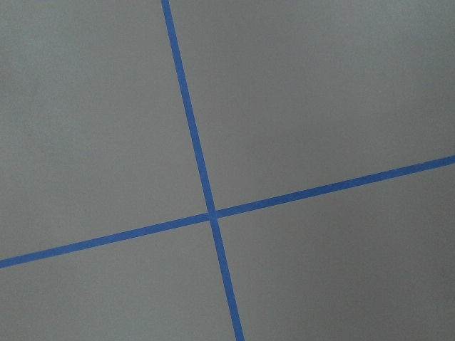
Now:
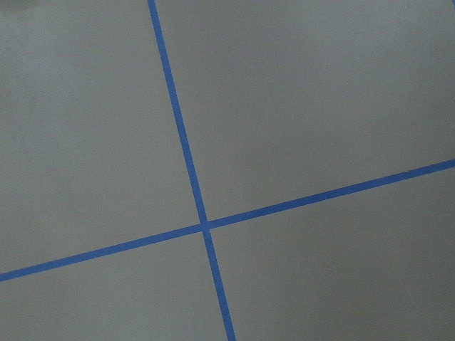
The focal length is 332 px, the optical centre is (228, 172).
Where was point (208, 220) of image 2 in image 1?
[216, 209]
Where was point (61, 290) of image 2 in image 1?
[62, 278]
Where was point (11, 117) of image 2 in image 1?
[12, 99]
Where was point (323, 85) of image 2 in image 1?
[338, 72]
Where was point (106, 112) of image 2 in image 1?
[112, 95]
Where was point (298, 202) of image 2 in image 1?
[309, 192]
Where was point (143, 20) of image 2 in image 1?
[152, 0]
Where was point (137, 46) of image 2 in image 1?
[145, 27]
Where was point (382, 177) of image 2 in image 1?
[397, 168]
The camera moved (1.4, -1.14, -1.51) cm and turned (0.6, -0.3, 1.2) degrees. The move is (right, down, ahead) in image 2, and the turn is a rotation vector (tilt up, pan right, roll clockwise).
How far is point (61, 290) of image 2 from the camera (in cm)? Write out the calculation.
Same point in image 1: (62, 278)
Lens distortion: small
With the camera's turn undone = (62, 278) rotated by (-0.6, 0.3, -1.2) degrees = (66, 285)
Shift in x = 66 − 61 = 5 px, too small to triangulate
Estimated depth ≈ 43.4 cm
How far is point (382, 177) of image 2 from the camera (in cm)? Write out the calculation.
Same point in image 1: (397, 168)
Lens distortion: small
With the camera's turn undone = (397, 168) rotated by (-0.6, 0.3, -1.2) degrees = (399, 168)
Shift in x = 399 − 382 = 17 px
Pixels from centre = 399 − 228 = 171 px
Depth = (focal length × move right − pixels from centre × move ahead) ÷ shift = (332 × 1.4 − 171 × (-1.51)) ÷ 17 = (464.8 − (-258.21)) ÷ 17 = 723.01 ÷ 17 = 42.5 cm
